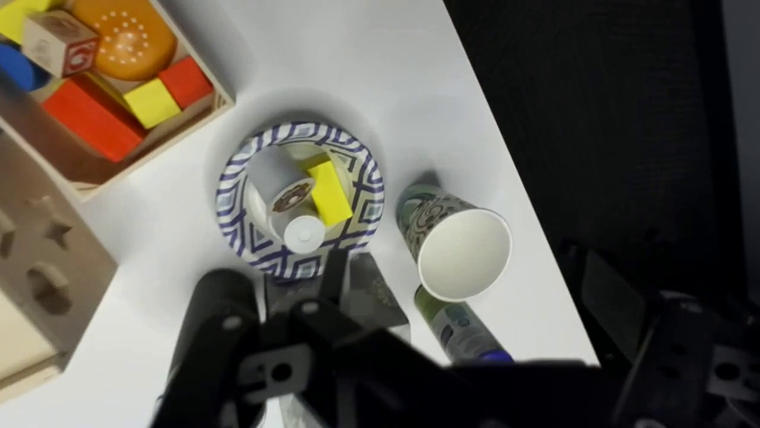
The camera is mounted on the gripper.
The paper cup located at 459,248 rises 0.11 m from the tabletop.
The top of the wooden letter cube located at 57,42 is 0.05 m above the tabletop.
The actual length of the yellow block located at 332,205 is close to 0.06 m.
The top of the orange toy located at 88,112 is 0.05 m above the tabletop.
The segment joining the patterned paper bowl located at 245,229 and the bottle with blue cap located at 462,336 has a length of 0.23 m.
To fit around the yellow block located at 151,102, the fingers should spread 0.03 m.
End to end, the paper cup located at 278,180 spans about 0.06 m.
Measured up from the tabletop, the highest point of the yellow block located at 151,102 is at 0.03 m.
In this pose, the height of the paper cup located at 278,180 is 0.06 m.
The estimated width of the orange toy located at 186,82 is 0.03 m.
